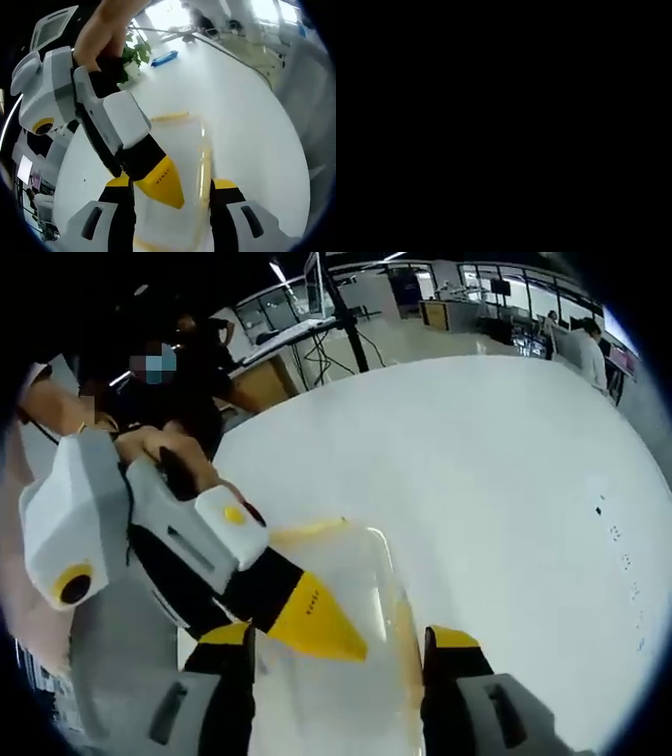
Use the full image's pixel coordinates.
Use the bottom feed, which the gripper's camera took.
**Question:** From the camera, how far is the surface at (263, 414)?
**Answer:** 0.477 meters

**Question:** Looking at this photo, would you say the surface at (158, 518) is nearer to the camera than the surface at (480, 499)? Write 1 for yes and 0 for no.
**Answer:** 1

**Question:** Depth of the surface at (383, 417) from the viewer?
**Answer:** 0.317 meters

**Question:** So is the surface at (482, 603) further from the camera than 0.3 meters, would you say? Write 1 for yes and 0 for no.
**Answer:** 0

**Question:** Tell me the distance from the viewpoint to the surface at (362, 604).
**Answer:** 0.184 meters

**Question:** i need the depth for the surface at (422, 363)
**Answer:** 0.413 meters

